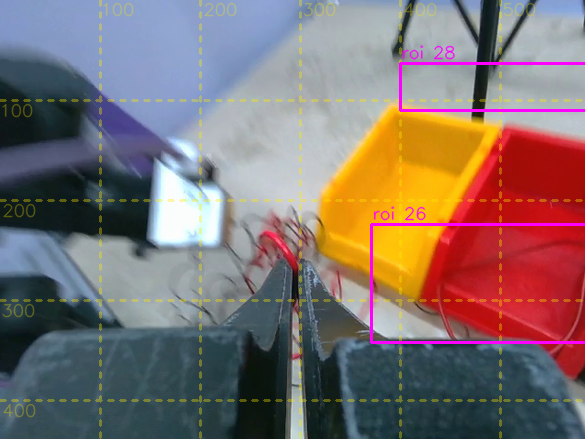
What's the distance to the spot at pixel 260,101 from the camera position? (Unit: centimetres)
62.9 cm
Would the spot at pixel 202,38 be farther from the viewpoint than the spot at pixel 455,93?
yes
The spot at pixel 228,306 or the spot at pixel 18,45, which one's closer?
the spot at pixel 228,306
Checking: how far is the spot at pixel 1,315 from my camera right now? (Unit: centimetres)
31.2 cm
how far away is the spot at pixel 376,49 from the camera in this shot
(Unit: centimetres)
60.5 cm
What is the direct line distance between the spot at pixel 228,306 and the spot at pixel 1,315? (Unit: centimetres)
20.9 cm
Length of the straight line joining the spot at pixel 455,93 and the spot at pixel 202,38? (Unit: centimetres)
46.8 cm
